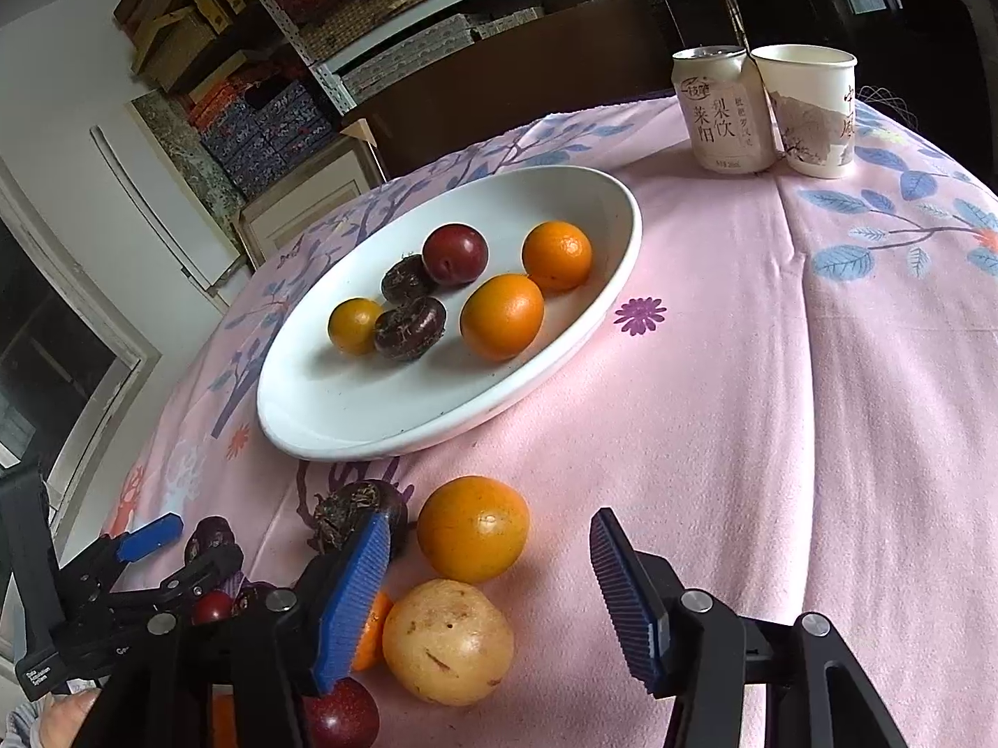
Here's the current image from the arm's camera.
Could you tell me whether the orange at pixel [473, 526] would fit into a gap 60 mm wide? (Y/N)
Y
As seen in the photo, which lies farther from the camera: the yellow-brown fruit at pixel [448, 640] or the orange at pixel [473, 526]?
The orange
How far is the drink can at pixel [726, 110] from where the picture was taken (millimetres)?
Around 194 mm
